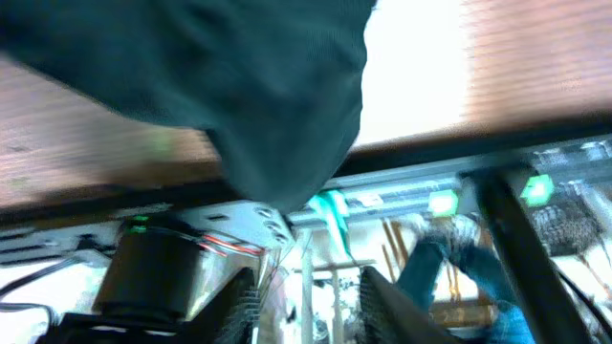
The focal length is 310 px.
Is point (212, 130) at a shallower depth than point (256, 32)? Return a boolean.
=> false
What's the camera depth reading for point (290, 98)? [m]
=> about 0.167 m
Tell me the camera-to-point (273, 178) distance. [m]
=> about 0.182 m
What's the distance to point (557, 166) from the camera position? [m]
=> about 0.201 m
